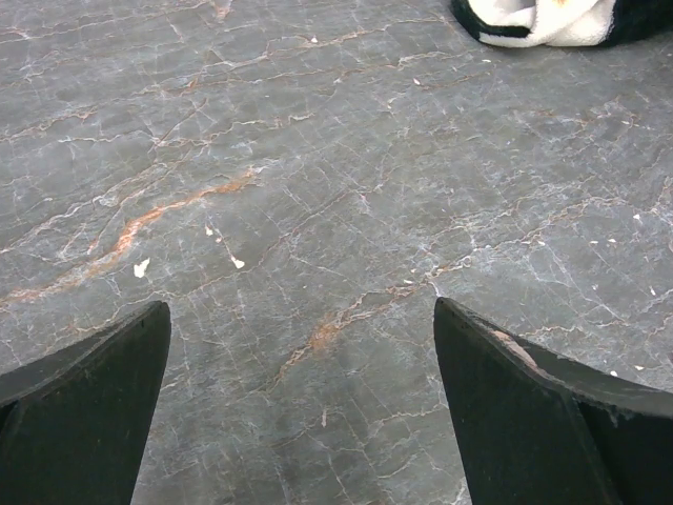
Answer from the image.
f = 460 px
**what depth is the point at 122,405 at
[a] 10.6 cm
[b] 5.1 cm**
a

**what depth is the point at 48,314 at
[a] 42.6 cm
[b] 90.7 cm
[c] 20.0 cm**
c

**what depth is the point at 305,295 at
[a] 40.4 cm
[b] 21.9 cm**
b

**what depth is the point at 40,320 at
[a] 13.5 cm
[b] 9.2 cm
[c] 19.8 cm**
c

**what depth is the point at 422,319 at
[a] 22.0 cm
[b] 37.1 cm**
a

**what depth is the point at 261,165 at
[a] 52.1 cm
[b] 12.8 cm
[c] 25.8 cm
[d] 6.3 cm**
c

